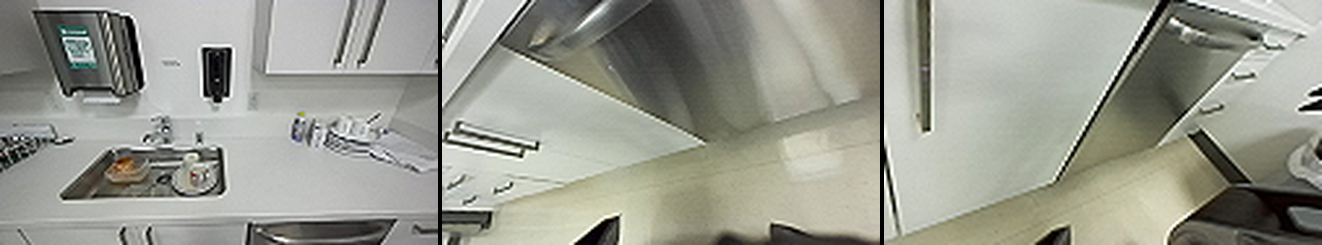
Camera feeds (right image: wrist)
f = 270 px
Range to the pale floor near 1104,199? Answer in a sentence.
Measured from the camera, the pale floor near 1104,199 is 1.17 metres away.
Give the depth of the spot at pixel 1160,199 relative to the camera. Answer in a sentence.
The depth of the spot at pixel 1160,199 is 1.31 metres.
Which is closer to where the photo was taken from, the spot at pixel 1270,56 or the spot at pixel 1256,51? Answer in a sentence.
Between the spot at pixel 1256,51 and the spot at pixel 1270,56, the nearer to the camera turns out to be the spot at pixel 1256,51.
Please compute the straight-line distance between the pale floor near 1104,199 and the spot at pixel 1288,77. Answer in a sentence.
The direct distance between the pale floor near 1104,199 and the spot at pixel 1288,77 works out to 1.13 metres.
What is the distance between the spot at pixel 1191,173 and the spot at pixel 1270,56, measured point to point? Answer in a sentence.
From the spot at pixel 1191,173 to the spot at pixel 1270,56 it is 0.75 metres.
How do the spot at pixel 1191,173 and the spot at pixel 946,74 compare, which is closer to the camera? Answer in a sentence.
Between the spot at pixel 946,74 and the spot at pixel 1191,173, the nearer to the camera turns out to be the spot at pixel 946,74.
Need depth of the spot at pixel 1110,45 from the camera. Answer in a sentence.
Along the camera's viewing axis, the spot at pixel 1110,45 is 0.56 metres out.
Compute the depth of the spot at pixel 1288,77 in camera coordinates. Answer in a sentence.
The estimated depth of the spot at pixel 1288,77 from the camera is 1.35 metres.
